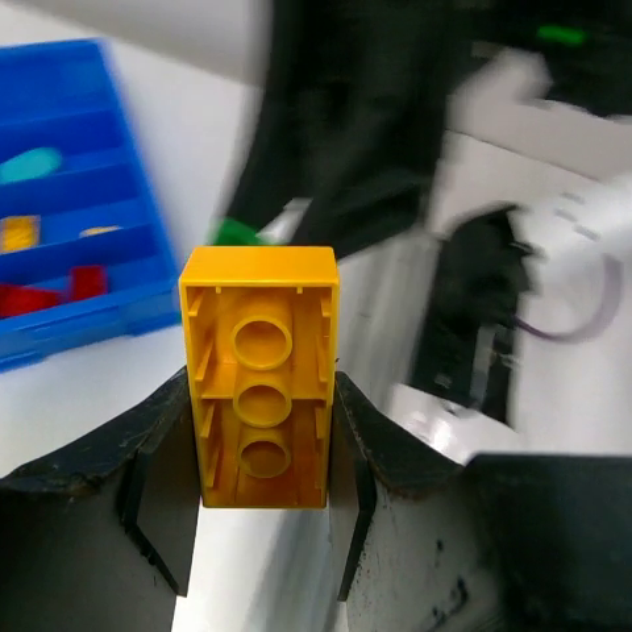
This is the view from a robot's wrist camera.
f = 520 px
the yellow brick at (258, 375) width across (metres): 0.032
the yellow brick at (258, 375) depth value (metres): 0.117
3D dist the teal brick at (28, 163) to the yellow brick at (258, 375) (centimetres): 53.4
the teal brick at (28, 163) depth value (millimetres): 543
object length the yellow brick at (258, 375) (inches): 2.6
